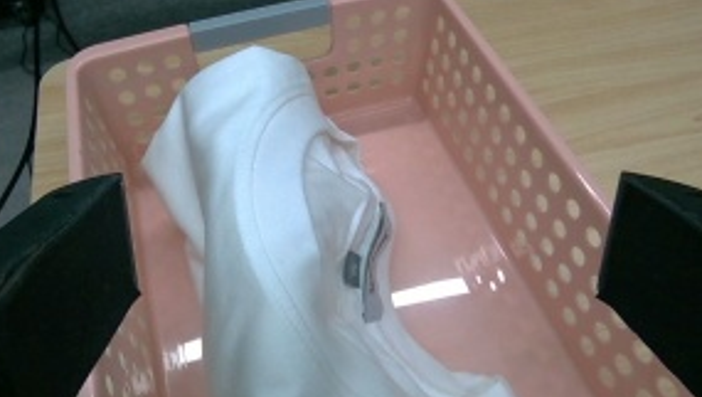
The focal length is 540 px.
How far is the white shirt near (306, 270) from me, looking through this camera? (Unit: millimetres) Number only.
187

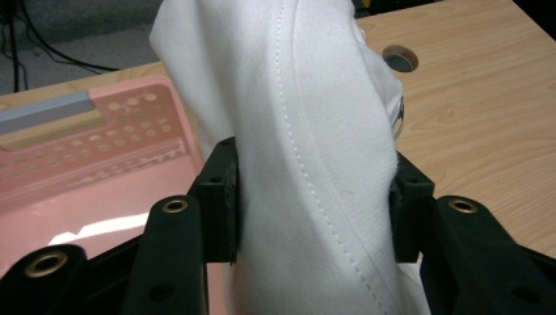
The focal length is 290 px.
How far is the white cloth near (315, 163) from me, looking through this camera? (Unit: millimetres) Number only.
73

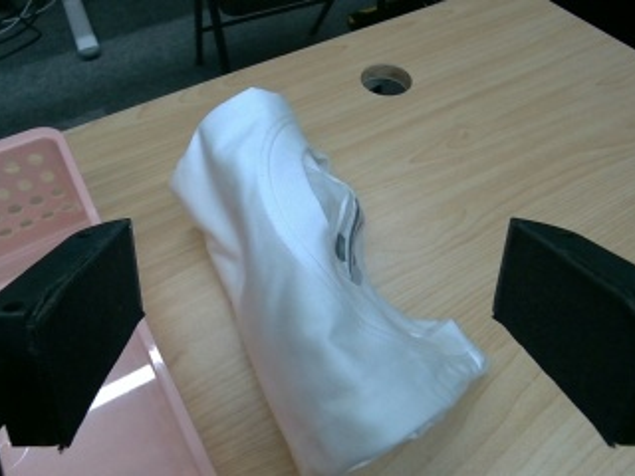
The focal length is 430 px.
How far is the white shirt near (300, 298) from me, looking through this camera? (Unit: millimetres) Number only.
191

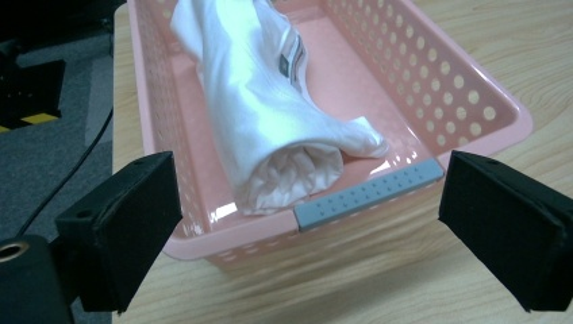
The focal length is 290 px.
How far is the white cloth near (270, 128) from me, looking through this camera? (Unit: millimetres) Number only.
156

